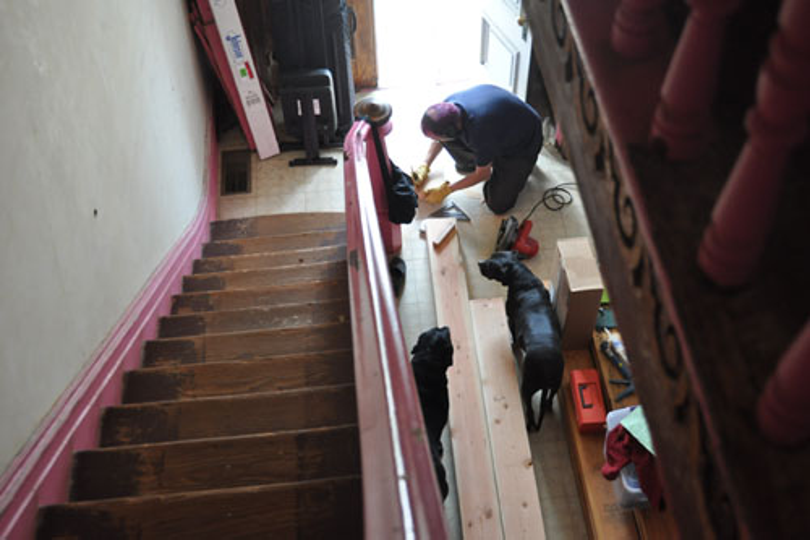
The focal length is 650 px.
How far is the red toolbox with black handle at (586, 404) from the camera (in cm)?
390.9
